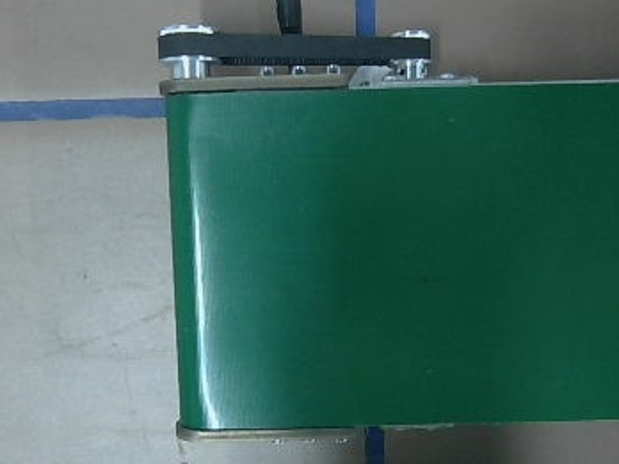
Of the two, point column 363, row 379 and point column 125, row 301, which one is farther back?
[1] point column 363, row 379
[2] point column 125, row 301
[2] point column 125, row 301

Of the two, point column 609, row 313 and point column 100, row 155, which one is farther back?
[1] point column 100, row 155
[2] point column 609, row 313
[1] point column 100, row 155

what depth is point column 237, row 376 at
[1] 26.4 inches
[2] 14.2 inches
[2] 14.2 inches

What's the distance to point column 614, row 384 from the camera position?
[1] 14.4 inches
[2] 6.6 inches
[1] 14.4 inches

